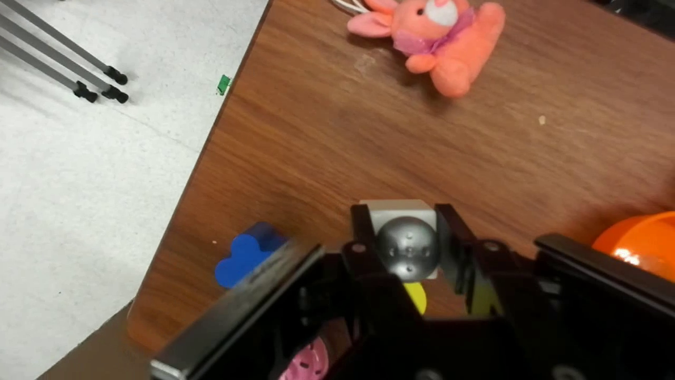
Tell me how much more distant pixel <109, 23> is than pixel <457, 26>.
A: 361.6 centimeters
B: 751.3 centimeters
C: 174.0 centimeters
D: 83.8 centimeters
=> D: 83.8 centimeters
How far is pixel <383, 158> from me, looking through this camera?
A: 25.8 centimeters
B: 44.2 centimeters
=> A: 25.8 centimeters
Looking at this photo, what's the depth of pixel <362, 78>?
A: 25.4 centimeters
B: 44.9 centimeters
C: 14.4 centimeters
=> A: 25.4 centimeters
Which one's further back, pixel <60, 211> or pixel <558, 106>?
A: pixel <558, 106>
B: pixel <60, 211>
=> B: pixel <60, 211>
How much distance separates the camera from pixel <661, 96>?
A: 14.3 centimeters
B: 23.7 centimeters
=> B: 23.7 centimeters
